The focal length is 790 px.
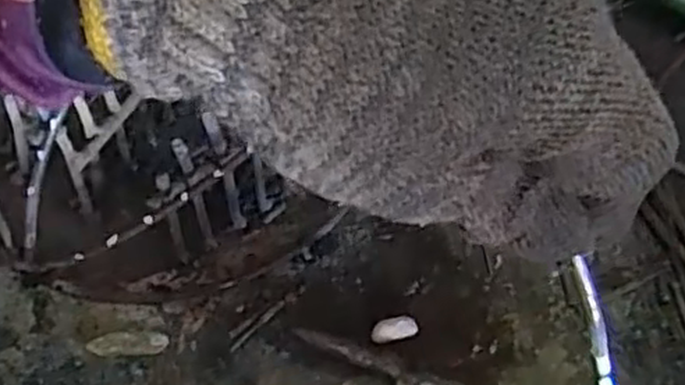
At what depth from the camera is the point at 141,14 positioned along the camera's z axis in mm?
167

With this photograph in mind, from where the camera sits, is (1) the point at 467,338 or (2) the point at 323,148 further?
(1) the point at 467,338

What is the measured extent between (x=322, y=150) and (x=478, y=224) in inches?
1.98

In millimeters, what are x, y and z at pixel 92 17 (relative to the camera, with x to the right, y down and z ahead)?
(-54, -38, 170)

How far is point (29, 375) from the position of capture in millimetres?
386

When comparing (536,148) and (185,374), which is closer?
(536,148)

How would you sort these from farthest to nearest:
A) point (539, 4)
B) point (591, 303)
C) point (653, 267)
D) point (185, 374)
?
1. point (653, 267)
2. point (185, 374)
3. point (591, 303)
4. point (539, 4)

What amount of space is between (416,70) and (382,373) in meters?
0.26

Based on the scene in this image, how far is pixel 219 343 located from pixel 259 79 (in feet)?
0.85

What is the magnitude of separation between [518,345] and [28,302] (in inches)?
10.12

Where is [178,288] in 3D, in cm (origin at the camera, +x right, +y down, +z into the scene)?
(-8.8, 5.2, 42.2)

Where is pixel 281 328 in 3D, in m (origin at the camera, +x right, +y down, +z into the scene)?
(-0.032, 0.071, 0.412)

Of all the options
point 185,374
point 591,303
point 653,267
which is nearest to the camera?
point 591,303

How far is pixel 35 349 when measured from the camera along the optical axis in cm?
39.4

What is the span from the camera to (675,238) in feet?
1.46

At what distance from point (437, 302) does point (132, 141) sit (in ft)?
0.65

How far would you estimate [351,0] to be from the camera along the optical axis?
166 mm

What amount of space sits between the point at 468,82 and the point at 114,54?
79 mm

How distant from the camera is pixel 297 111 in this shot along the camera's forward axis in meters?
0.17

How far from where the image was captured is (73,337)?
1.313ft

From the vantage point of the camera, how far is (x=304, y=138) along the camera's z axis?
180 millimetres

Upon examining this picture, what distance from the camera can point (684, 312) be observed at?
425 millimetres

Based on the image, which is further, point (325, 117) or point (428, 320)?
point (428, 320)
